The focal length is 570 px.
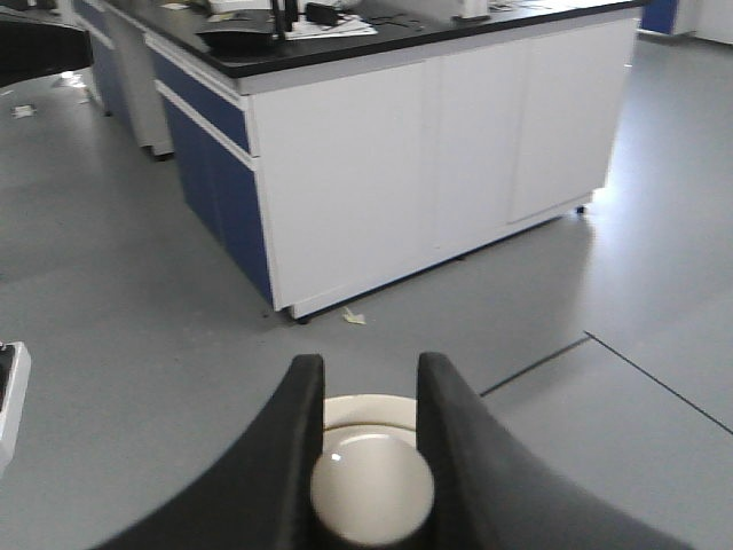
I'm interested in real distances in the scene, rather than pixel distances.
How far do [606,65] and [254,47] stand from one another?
119.8 centimetres

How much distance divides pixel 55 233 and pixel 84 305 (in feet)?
1.725

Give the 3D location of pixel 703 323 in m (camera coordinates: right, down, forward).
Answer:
(0.990, 0.198, 1.709)

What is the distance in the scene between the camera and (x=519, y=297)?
5.913 feet

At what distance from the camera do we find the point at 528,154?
6.196ft

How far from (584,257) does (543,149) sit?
40.9 centimetres

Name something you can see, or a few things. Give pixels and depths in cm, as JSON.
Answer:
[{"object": "white cabinet block", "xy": [434, 149], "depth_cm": 165.3}, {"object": "knob", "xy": [372, 486], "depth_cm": 8.8}]

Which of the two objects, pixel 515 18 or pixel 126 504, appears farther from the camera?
pixel 515 18

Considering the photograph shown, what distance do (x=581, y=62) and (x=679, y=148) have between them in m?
1.377

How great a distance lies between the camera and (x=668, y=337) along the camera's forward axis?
165.1 cm

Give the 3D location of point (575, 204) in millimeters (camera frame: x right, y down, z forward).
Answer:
(782, -199, 2174)

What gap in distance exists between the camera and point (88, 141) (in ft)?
9.519

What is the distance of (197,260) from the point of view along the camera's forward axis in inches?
78.24

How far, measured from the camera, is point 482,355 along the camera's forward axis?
1.576m

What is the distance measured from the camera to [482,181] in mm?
1827

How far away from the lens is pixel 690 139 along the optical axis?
2.990 meters

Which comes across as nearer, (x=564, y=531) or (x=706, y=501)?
(x=564, y=531)

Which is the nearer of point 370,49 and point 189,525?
point 189,525
